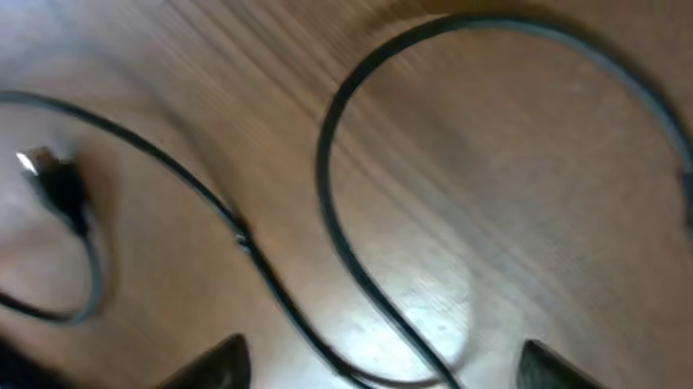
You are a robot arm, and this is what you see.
Depth reading at the small black plug @ (53, 174) in centimeters? Just the number.
21.7
Please tell me how long the small black plug @ (53, 174) is. Give it in centimeters. Just the number.
5.3
